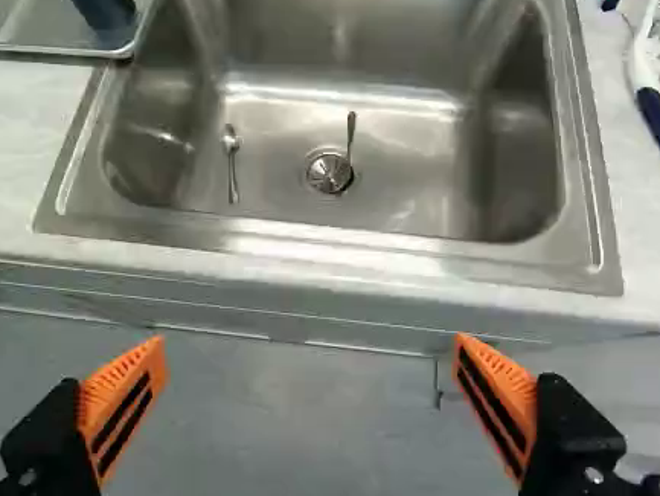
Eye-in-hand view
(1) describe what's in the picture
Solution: A gripper with two open fingers faces a countertop with a metal sink that has a couple of small spoon-like utensils in it, one by the drain.
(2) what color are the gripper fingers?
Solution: orange with black strips
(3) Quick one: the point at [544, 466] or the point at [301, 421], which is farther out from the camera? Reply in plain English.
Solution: The point at [301, 421] lies farther out.
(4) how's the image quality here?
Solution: a bit soft and low-res, with glare on the metal
